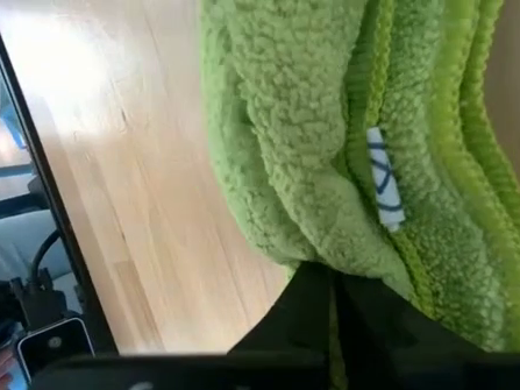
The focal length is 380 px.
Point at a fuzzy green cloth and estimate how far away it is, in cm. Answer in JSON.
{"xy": [327, 69], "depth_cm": 8.0}
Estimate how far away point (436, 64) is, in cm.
7.9
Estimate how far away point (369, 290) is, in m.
0.08
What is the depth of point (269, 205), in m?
0.09
